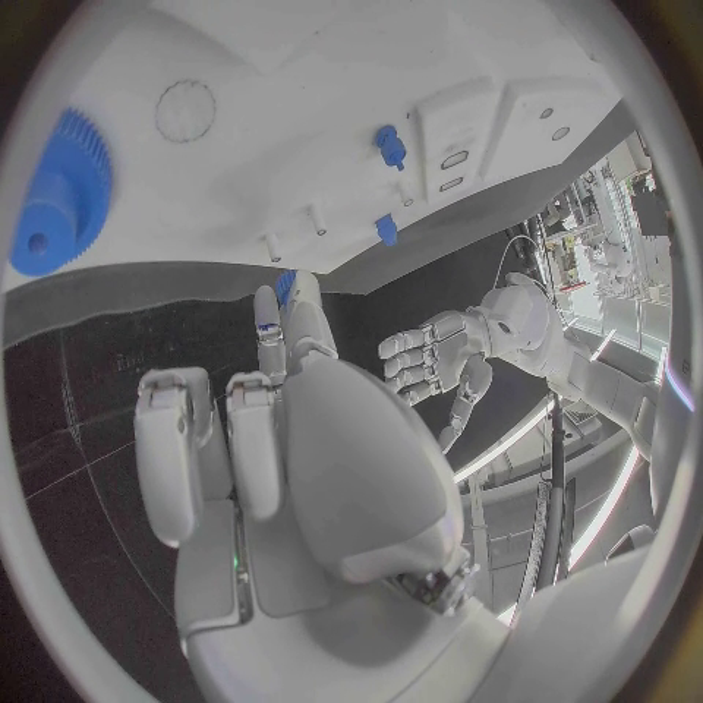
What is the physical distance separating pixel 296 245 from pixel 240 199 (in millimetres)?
89

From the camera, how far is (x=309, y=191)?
118mm

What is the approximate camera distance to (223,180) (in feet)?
0.25

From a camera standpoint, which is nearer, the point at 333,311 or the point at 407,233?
the point at 407,233

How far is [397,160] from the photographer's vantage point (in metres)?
0.09

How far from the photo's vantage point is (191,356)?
0.51 m

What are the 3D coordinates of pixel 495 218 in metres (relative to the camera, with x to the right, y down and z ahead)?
(0.354, -0.250, 0.345)

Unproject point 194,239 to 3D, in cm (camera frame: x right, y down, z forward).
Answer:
(-9.8, -5.8, 9.8)

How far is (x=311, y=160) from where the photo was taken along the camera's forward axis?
0.09 meters

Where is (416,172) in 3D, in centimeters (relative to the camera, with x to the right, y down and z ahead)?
(6.0, -12.2, 13.5)

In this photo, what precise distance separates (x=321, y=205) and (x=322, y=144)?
56 millimetres

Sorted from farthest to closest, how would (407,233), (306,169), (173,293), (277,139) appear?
(407,233), (173,293), (306,169), (277,139)

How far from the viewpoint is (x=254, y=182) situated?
0.09m

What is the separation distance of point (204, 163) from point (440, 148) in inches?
5.66

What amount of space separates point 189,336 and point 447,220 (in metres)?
0.71

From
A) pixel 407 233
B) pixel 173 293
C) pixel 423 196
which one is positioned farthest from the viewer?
pixel 407 233

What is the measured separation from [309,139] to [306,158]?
0.01m

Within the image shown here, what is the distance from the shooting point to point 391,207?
0.18 meters

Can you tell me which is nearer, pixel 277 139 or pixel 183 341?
pixel 277 139

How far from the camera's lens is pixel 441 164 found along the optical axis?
119 mm

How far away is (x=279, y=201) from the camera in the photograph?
113mm

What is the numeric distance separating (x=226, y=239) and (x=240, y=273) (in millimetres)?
59

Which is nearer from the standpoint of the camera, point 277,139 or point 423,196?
point 277,139
